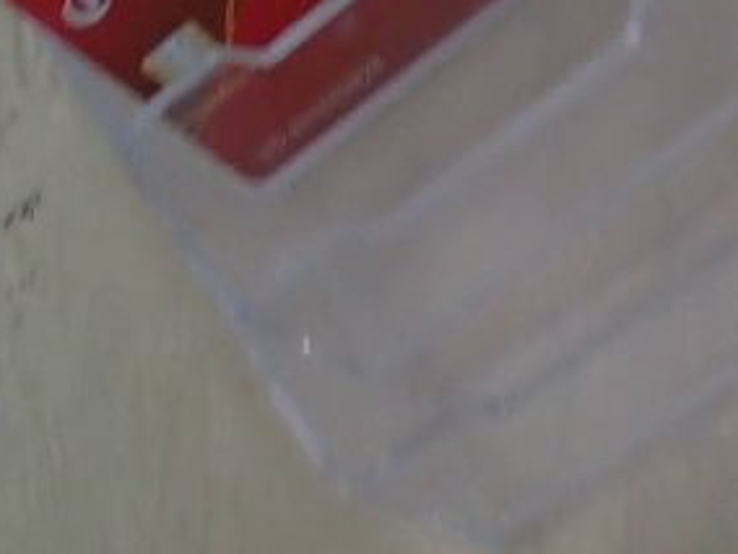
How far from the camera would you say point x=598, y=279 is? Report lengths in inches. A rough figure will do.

roughly 7 inches

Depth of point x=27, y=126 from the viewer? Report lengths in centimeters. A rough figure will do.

roughly 26 centimeters

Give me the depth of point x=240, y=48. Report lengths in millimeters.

roughly 166 millimeters

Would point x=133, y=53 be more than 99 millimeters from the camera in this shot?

yes

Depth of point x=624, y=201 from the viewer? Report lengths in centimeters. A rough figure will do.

roughly 19 centimeters

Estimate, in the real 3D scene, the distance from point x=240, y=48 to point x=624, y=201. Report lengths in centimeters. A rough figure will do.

roughly 7 centimeters

